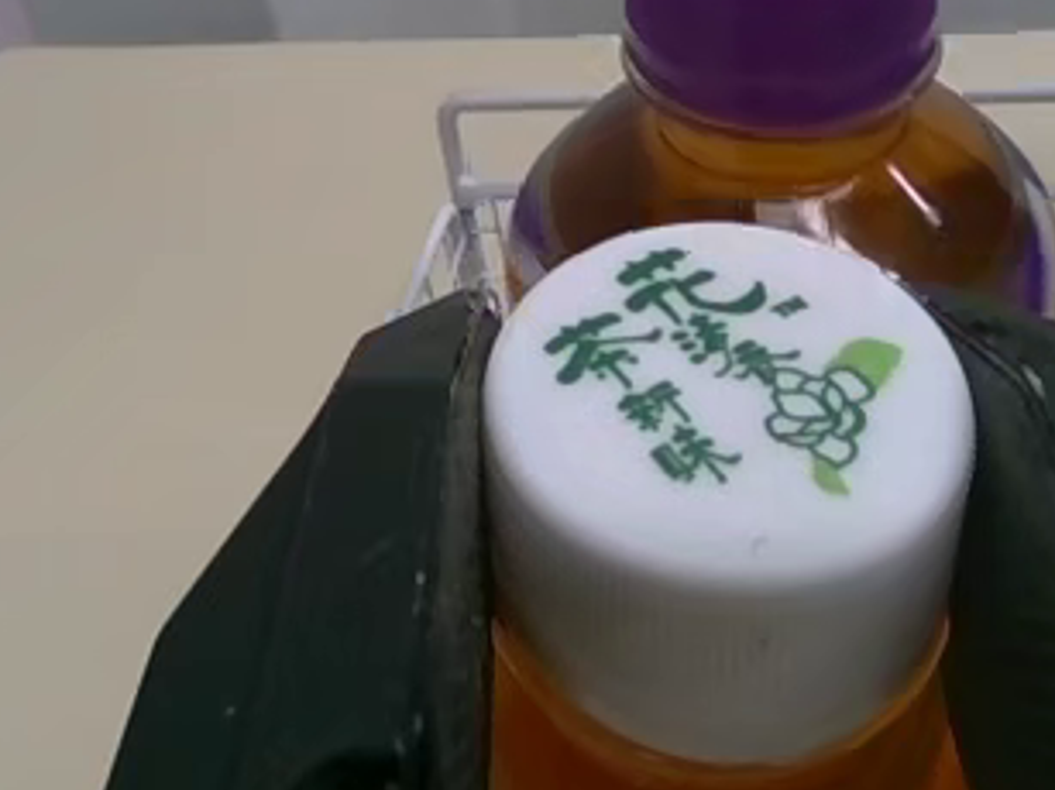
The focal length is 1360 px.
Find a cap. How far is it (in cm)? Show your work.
Location: (726, 407)
Edge pixels: (728, 224), (728, 764)
Span in pixels = 764 − 224 = 540 px
True span ≈ 3.4 cm
Depth = focal length × true span / span in pixels = 1360 × 3.4 / 540 = 8.6 cm
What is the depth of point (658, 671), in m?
0.078
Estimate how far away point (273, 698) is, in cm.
6.1
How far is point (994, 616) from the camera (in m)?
0.076
